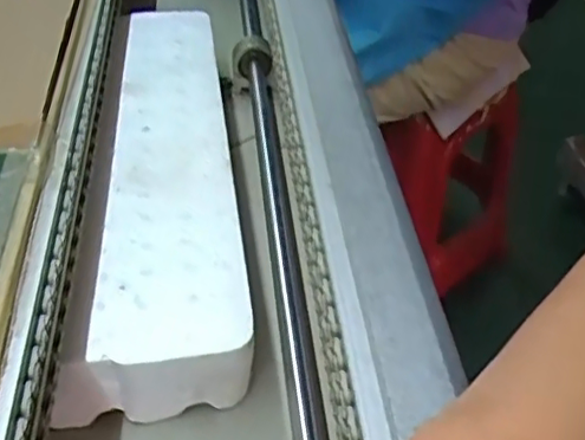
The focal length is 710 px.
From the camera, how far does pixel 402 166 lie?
1.22 meters

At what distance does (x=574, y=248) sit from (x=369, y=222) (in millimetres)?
1298

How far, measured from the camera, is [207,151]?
52.6 cm

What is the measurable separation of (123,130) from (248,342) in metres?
0.24

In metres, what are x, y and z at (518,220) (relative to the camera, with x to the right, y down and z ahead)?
(0.469, 0.001, 1.481)

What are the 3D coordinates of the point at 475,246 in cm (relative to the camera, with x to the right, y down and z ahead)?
(37.1, 5.4, 144.3)

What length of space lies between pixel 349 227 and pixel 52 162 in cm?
18.1

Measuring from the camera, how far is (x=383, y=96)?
0.95 m

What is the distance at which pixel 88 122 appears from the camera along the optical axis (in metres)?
0.49

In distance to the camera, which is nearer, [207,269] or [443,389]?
[443,389]

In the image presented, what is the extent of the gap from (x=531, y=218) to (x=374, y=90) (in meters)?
0.69

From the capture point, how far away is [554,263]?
1.52 metres

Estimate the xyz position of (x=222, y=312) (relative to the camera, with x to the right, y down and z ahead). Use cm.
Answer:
(-4.0, 5.3, 40.5)

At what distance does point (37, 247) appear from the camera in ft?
1.20

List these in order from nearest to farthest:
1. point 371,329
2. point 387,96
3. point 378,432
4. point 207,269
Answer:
1. point 378,432
2. point 371,329
3. point 207,269
4. point 387,96

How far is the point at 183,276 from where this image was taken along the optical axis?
1.400 ft

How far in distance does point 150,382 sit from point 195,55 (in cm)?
35.2

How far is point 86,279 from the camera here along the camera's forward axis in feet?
1.37

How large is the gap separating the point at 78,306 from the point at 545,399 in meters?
0.27

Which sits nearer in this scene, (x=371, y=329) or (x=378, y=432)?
(x=378, y=432)

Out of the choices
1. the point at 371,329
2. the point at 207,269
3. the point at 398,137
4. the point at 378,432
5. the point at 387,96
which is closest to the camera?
the point at 378,432

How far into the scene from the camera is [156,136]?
0.55 meters

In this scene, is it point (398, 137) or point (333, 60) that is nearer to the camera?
point (333, 60)
